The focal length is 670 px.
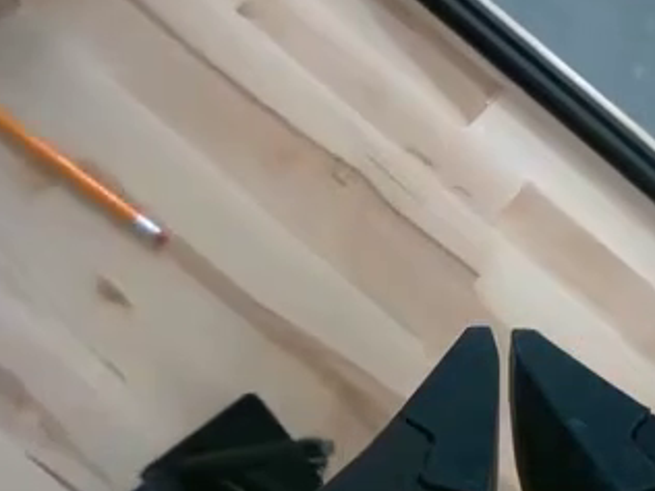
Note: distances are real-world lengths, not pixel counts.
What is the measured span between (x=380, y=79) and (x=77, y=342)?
0.787ft

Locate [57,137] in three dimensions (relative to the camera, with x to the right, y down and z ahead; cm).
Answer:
(-15.2, -6.2, 42.1)

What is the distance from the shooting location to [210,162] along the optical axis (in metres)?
0.424

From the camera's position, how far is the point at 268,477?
33.2 centimetres

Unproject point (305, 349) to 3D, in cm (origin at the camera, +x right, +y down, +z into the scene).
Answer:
(-1.1, 5.9, 39.7)

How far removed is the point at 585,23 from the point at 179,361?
4.734 ft

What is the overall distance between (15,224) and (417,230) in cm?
22.5

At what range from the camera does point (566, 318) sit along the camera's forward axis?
1.360 feet

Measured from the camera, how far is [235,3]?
457 millimetres

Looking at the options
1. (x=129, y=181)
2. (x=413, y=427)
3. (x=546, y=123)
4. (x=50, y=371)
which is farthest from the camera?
(x=546, y=123)

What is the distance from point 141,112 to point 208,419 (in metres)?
0.186

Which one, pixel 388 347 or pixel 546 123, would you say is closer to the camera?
pixel 388 347

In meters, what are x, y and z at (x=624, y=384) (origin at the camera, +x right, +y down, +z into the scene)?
(0.189, 0.089, 0.405)

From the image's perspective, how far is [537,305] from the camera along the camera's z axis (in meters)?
0.416

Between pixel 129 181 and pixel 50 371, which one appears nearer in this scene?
pixel 50 371

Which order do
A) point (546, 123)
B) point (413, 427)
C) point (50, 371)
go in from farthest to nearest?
point (546, 123) > point (50, 371) > point (413, 427)

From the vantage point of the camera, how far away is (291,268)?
410 mm

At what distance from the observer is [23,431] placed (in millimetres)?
374

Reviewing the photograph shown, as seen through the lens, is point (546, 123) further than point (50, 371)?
Yes

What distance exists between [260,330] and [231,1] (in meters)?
0.218

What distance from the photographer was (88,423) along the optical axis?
0.377m

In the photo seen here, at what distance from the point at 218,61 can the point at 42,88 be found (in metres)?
0.101

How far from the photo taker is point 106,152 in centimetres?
42.1
